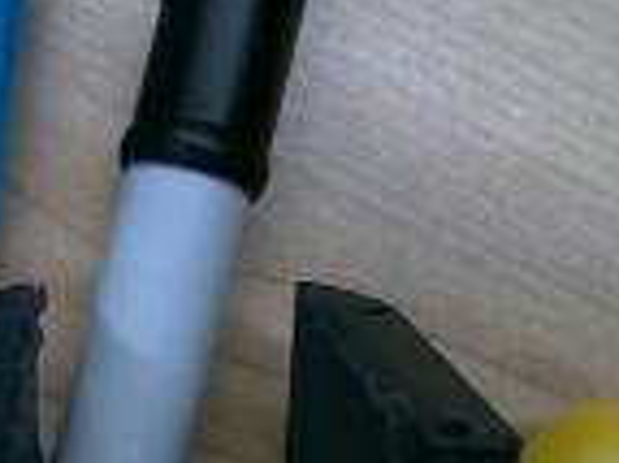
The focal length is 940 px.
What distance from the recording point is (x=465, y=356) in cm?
12.0

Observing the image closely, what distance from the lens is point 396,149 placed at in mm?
123

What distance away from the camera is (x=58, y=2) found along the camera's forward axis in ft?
0.386

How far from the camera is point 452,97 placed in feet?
0.411

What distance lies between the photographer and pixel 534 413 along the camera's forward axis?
12.1 centimetres

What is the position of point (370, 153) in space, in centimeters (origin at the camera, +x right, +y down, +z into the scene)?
(0.7, -0.9, 12.2)

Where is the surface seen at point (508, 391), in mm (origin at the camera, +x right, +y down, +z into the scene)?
(23, 20, 121)

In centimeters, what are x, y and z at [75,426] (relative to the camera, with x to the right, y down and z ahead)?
(-2.5, 2.1, 9.9)

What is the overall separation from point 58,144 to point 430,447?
66mm

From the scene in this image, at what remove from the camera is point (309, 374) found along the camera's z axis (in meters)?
0.088

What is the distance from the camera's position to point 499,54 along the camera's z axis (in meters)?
0.127

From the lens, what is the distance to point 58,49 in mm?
117

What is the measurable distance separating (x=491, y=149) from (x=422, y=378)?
54 millimetres

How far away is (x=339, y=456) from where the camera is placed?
0.267 feet
